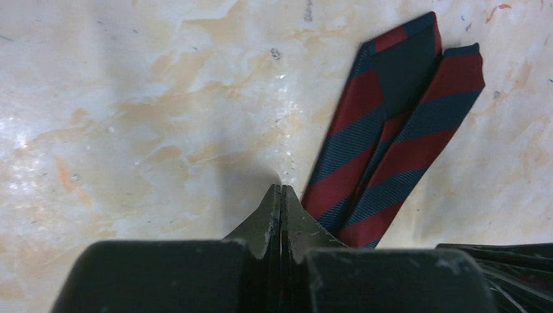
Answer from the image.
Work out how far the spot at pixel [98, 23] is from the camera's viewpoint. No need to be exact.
~106 mm
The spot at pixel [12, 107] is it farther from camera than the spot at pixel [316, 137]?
no
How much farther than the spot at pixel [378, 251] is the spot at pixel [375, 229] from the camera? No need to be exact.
~147 mm
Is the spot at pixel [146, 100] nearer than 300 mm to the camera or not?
yes
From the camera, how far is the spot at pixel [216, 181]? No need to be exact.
~140 mm
